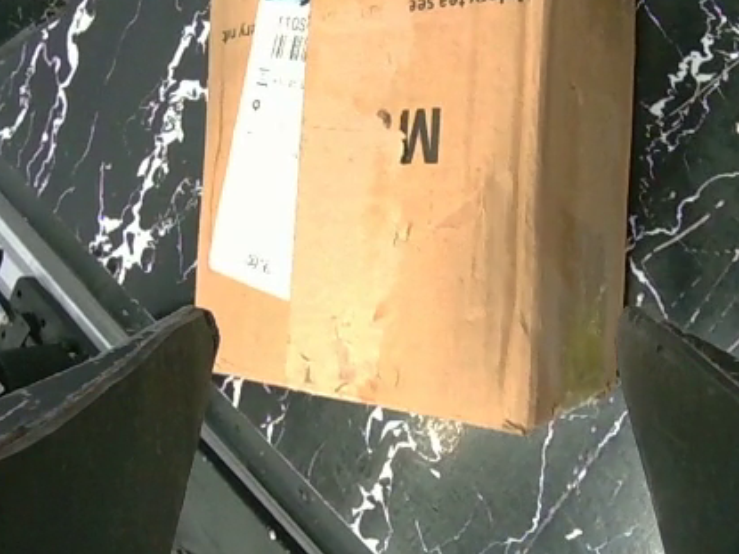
whole box visible?
yes
Give me the depth of the point at (x=600, y=114). Use mm. Tell me briefly.
The point at (x=600, y=114) is at a depth of 272 mm.
